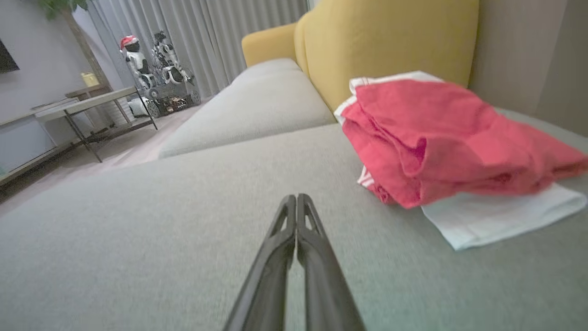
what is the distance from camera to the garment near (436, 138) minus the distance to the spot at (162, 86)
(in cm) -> -287.8 cm
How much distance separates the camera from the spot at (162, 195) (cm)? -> 32.2 cm
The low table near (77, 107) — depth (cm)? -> 168.3 cm
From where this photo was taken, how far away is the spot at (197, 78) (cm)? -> 350.4 cm
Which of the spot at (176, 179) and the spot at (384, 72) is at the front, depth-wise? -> the spot at (176, 179)
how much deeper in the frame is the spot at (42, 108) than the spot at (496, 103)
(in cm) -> 143.5 cm
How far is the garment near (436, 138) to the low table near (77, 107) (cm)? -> 240.0 cm
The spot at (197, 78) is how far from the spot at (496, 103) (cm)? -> 387.8 cm
